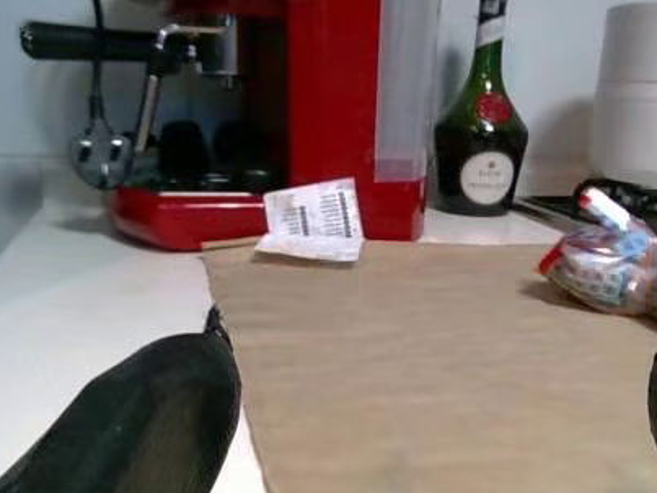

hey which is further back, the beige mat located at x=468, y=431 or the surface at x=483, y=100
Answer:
The surface at x=483, y=100.
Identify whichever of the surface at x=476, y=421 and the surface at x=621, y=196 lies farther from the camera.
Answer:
The surface at x=621, y=196.
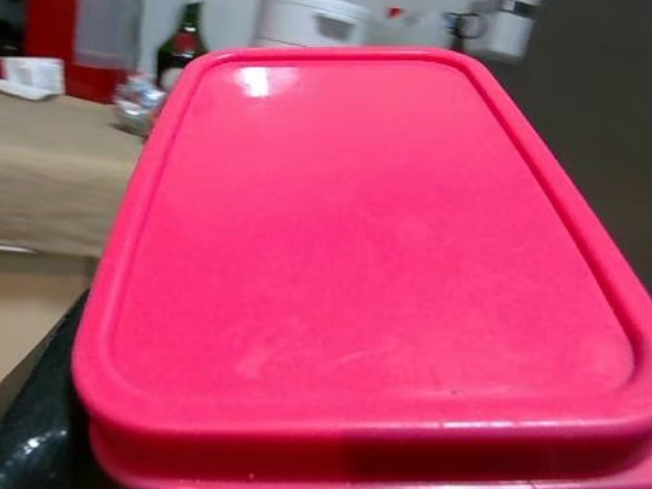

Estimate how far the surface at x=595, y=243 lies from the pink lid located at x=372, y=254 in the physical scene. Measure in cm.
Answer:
2.5 centimetres.
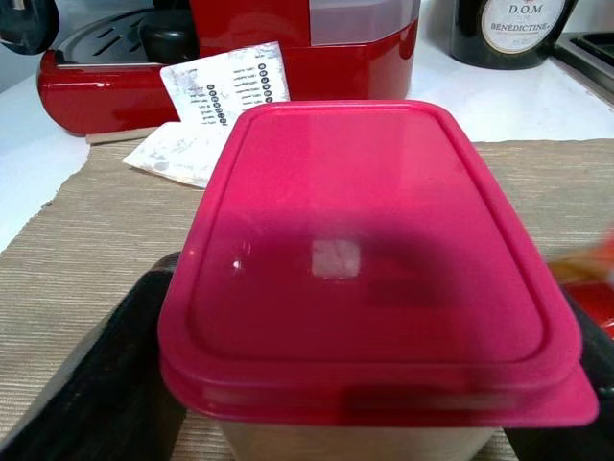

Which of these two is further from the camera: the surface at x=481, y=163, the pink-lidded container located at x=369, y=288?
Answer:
The surface at x=481, y=163.
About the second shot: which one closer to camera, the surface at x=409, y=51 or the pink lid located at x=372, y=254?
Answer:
The pink lid located at x=372, y=254.
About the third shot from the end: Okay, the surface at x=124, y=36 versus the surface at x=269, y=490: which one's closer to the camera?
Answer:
The surface at x=269, y=490.
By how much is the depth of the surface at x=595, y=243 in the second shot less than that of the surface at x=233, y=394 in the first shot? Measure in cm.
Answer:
3.3 centimetres.
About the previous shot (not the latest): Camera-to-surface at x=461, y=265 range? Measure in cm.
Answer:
6.5 centimetres.
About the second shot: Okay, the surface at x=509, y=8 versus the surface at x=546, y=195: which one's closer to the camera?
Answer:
The surface at x=546, y=195.
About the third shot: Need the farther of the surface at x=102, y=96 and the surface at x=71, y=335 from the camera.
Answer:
The surface at x=102, y=96.
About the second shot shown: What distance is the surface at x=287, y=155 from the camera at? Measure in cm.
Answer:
7.8 centimetres.
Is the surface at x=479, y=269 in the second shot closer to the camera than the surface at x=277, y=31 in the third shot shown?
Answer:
Yes.
